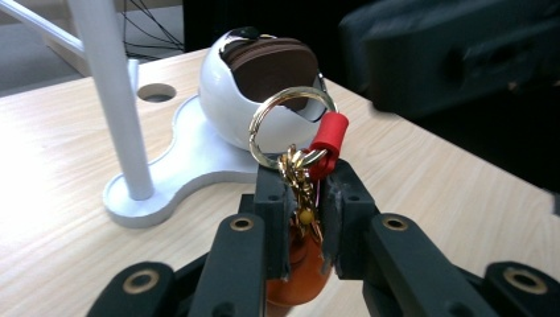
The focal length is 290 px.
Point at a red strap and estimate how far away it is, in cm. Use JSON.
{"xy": [328, 141], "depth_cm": 9.2}
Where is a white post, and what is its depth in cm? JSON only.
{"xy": [94, 13], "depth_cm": 14.3}
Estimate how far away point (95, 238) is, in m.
0.224
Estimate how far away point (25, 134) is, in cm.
29.2
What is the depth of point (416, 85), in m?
0.071
